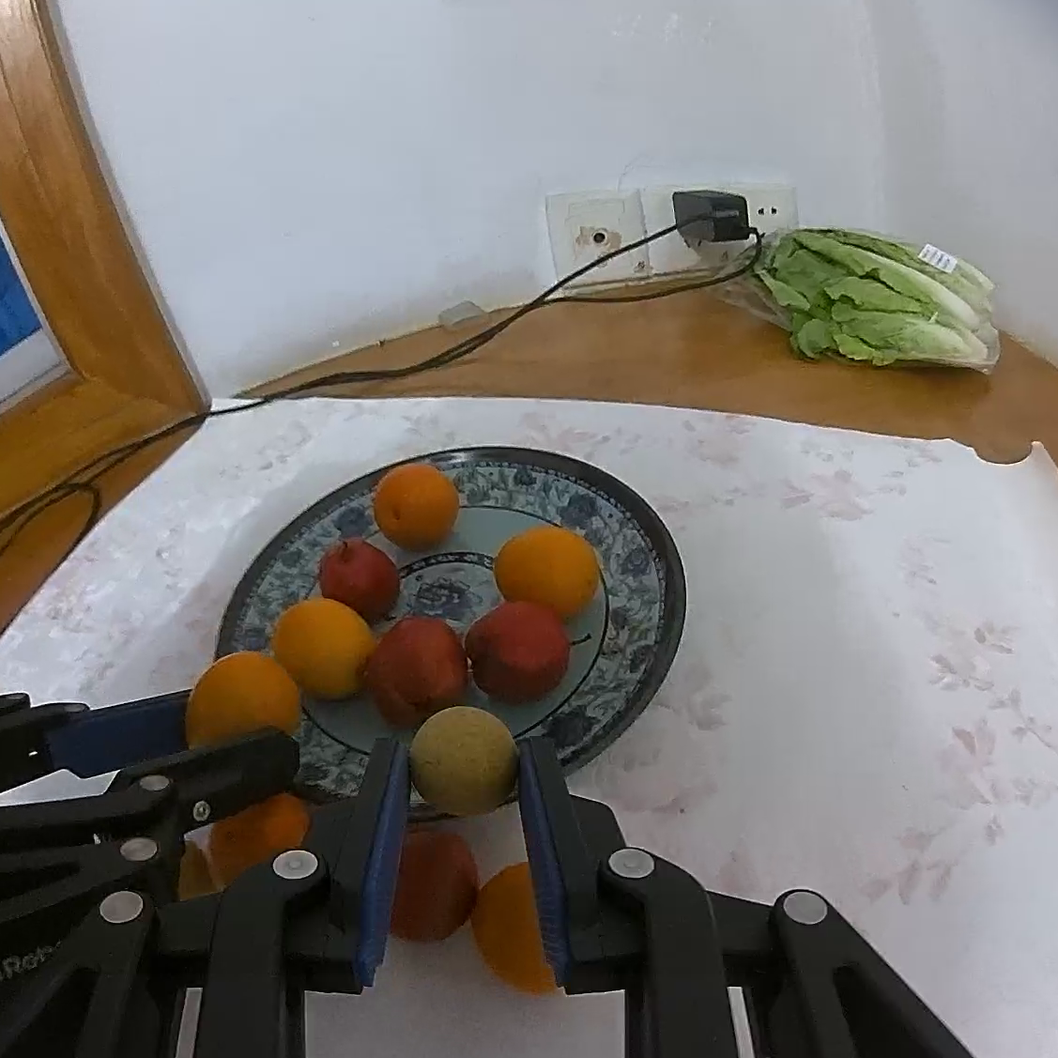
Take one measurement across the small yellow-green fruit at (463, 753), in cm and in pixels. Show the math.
Physical span ≈ 2.4 cm
Edge pixels: (463, 706), (463, 817)
Span in pixels = 817 − 706 = 111 px
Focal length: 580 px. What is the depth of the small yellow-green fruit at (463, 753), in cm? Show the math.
Depth = focal length × physical span / span in pixels = 580 × 2.4 / 111 = 12.5 cm
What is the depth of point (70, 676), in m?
0.246
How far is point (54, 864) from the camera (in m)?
0.072
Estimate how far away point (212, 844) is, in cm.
14.7
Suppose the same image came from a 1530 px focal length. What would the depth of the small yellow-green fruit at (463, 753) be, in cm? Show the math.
Depth = focal length × physical span / span in pixels = 1530 × 2.4 / 111 = 33.1 cm
